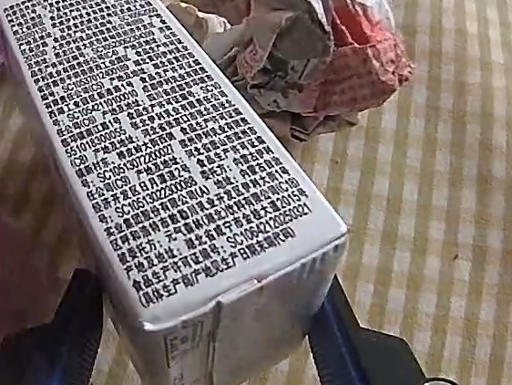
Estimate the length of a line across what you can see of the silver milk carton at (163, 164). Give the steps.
Actual size ≈ 3.7 cm
Edges: (71, 202), (264, 123)
Size in pixels = √((264 - 71)² + (202 - 123)²) = 209 px
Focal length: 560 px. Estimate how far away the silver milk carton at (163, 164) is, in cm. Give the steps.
Distance from the camera = focal length · actual size / size in pixels = 560 · 3.7 / 209 = 9.9 cm
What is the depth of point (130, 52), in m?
0.113
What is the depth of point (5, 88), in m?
0.210
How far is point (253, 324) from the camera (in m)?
0.091
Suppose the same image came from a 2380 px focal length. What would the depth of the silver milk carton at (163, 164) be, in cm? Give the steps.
Distance from the camera = focal length · actual size / size in pixels = 2380 · 3.7 / 209 = 42.1 cm
